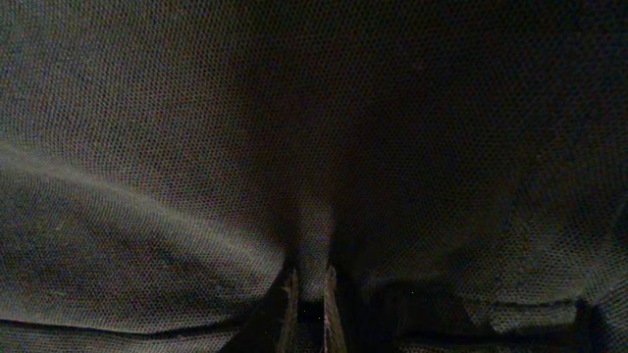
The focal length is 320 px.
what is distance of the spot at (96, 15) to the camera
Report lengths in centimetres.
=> 7.4 cm.
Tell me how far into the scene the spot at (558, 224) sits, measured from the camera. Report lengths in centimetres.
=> 8.1 cm.
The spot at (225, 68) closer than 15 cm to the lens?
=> Yes.
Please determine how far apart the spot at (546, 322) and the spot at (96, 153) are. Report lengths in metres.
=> 0.140 m.
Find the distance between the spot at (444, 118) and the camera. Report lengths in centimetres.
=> 7.7 cm.
